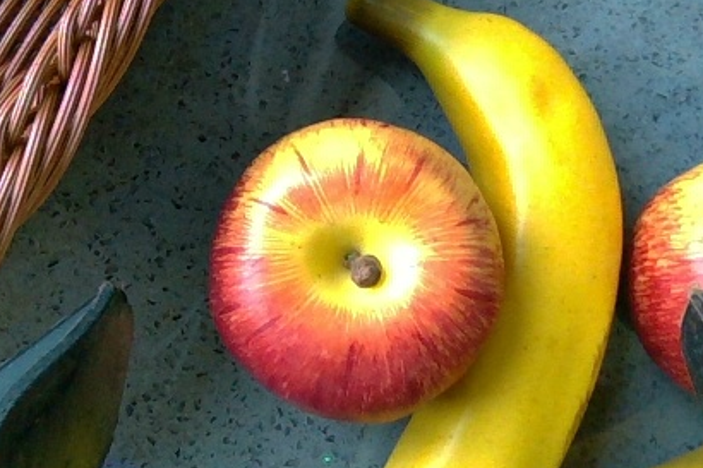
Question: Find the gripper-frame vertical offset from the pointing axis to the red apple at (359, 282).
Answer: 2.8 cm down.

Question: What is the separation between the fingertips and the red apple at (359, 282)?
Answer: 5.0 cm.

